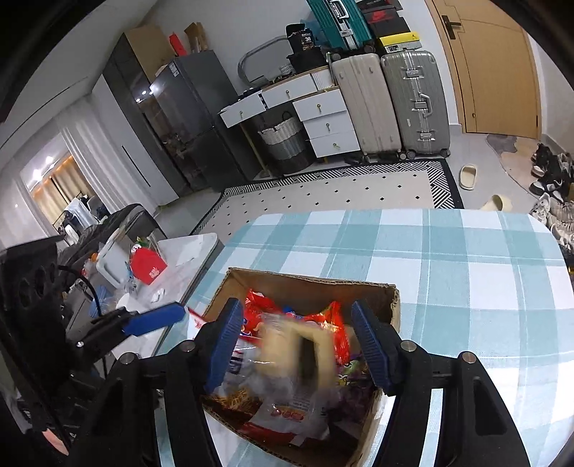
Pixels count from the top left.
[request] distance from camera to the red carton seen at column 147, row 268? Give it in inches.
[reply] 27.5in
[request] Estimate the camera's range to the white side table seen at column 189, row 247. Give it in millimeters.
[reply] 783mm
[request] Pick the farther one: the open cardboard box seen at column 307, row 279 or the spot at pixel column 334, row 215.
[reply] the spot at pixel column 334, row 215
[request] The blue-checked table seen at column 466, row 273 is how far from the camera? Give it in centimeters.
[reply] 22.6cm
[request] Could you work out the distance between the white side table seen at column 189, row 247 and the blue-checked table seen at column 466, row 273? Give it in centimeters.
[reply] 84.7cm
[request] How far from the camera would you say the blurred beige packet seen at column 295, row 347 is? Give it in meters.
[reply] 0.139m
